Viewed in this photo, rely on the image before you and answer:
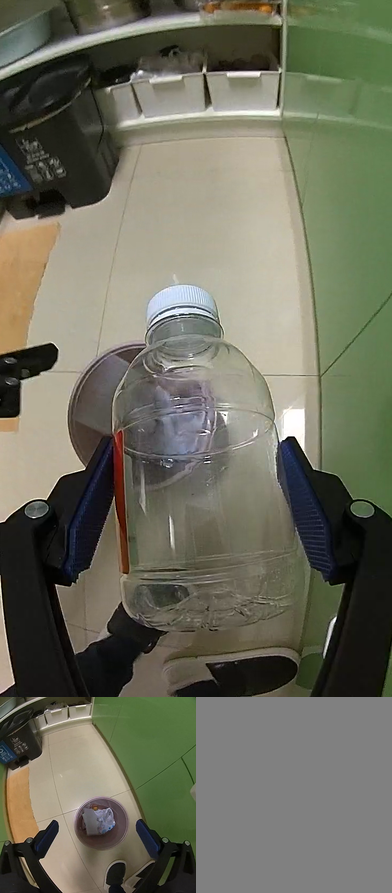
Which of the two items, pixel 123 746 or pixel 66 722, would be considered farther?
pixel 66 722

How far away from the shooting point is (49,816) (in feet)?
1.647

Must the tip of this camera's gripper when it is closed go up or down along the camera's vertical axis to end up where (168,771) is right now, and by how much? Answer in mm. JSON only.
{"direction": "up", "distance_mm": 122}

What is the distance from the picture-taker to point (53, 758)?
0.604 metres

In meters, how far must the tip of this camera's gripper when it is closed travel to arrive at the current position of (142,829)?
0.067

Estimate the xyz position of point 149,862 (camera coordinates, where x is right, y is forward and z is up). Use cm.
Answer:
(39.3, 47.4, -50.9)

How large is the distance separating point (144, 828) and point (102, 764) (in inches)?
23.79

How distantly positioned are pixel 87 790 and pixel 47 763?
0.379m

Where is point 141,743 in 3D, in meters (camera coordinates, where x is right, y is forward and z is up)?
(0.202, 0.342, 0.236)

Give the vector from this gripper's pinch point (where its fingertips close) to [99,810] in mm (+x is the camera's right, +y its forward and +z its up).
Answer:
(8, 325, -42)

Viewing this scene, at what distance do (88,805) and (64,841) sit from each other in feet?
0.991

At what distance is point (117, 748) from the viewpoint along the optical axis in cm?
56.0

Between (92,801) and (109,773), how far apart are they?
1.110ft

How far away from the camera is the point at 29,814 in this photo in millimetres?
483

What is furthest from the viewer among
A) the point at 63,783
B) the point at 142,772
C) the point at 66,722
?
the point at 66,722

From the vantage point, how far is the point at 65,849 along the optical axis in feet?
1.516

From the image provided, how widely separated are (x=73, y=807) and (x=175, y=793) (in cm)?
52.7

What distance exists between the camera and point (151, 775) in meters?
0.372

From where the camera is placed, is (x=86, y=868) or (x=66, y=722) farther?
(x=66, y=722)

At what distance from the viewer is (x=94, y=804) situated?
402mm

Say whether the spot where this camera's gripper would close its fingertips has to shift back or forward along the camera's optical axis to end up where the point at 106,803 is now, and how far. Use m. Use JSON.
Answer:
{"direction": "forward", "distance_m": 0.267}

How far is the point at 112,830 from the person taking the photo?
464 mm

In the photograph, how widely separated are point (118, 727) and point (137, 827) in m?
0.562

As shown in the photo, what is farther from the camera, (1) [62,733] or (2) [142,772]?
(1) [62,733]

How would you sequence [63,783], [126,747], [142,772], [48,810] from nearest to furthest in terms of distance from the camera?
[142,772]
[126,747]
[48,810]
[63,783]

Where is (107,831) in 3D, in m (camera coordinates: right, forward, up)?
(0.055, 0.487, -0.207)

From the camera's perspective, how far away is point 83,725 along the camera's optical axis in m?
0.744
